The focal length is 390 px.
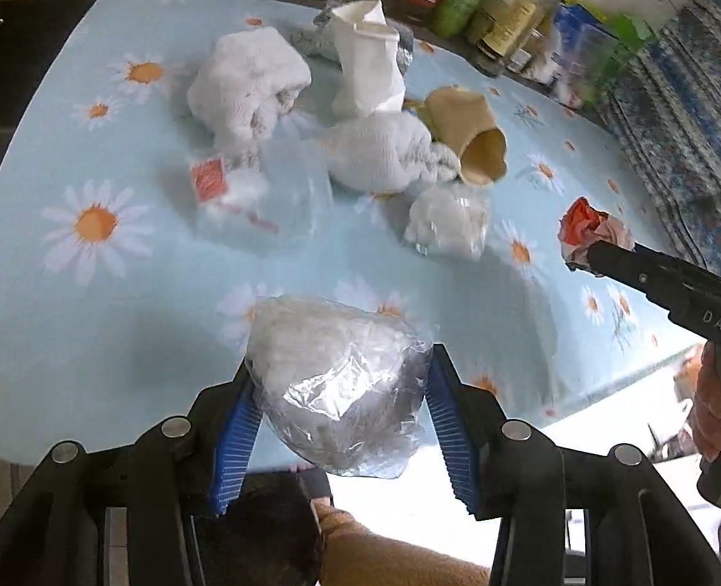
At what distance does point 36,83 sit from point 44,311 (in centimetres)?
18.2

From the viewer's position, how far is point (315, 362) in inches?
3.63

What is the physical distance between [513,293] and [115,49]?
14.56 inches

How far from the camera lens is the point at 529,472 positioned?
65 millimetres

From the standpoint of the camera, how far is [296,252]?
220 mm

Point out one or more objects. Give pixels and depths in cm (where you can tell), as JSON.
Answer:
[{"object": "white paper bag", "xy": [370, 65], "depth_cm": 22.1}, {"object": "wrapper", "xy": [586, 224], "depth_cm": 20.4}, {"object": "small plastic wad", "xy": [450, 221], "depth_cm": 23.9}, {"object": "clear plastic cup", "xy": [253, 202]}, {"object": "tan paper cone", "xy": [469, 132], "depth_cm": 26.3}, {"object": "daisy tablecloth", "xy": [126, 291], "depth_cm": 16.9}]

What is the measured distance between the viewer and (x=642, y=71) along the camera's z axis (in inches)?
21.69

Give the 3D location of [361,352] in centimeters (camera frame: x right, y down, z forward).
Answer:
(0.0, 1.5, 9.8)

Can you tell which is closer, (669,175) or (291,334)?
(291,334)

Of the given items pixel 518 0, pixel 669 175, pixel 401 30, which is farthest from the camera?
pixel 669 175

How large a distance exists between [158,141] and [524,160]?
35.9 cm

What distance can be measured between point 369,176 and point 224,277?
98mm

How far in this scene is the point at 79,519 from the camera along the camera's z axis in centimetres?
4.9

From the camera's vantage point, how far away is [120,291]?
0.548ft

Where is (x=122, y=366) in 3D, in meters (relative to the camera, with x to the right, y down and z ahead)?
(-0.109, 0.036, 0.155)

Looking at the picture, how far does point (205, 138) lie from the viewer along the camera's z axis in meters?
0.224

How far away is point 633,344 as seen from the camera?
0.347 meters

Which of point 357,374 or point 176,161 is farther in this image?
point 176,161
